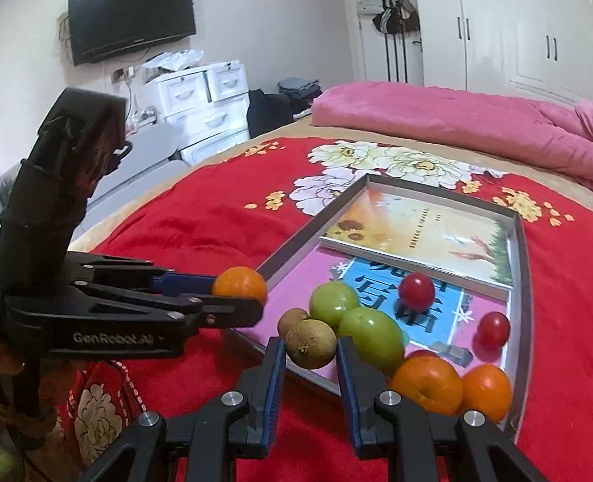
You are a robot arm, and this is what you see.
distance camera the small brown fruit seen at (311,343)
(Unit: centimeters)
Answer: 11.0 centimeters
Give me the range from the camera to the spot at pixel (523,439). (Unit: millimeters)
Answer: 98 millimeters
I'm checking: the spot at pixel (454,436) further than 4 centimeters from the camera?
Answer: yes
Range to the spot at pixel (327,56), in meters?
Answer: 2.510 meters
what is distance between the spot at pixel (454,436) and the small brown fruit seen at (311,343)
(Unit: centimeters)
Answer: 6.8 centimeters
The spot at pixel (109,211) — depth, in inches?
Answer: 38.8 inches
